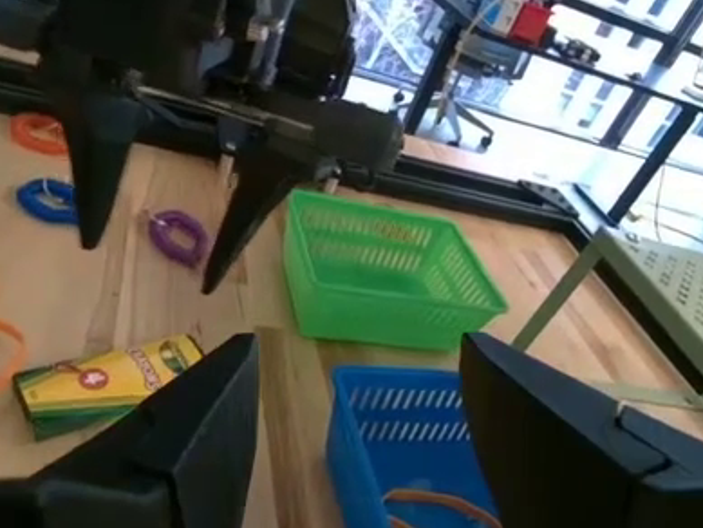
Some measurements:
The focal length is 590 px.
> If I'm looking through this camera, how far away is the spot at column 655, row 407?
around 49.5 centimetres
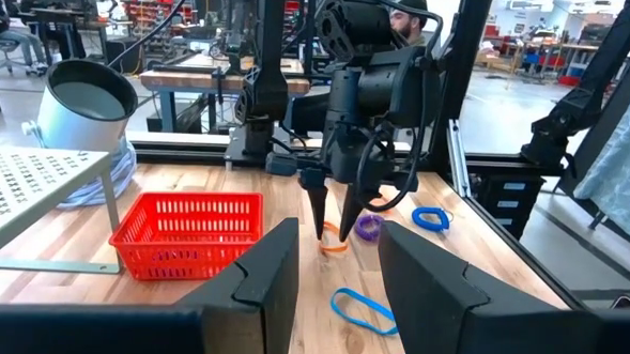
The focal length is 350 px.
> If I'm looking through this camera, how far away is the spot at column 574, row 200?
around 265.3 centimetres
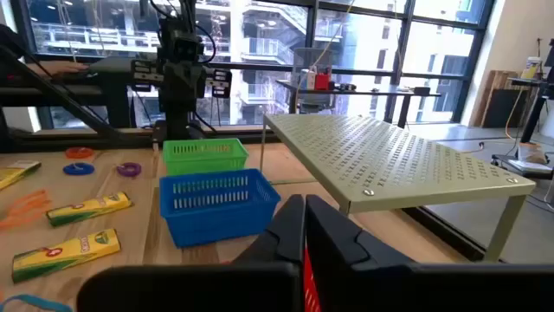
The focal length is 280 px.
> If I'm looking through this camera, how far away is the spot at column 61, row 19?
around 239.5 centimetres
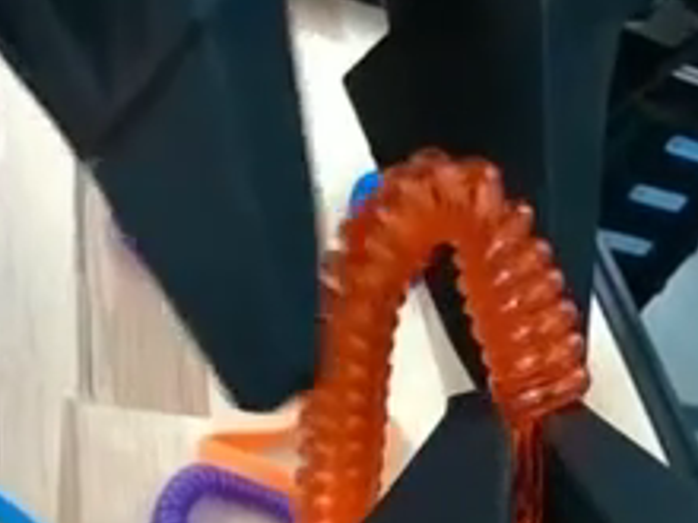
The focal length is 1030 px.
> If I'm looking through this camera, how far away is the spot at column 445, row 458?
around 8.9 centimetres
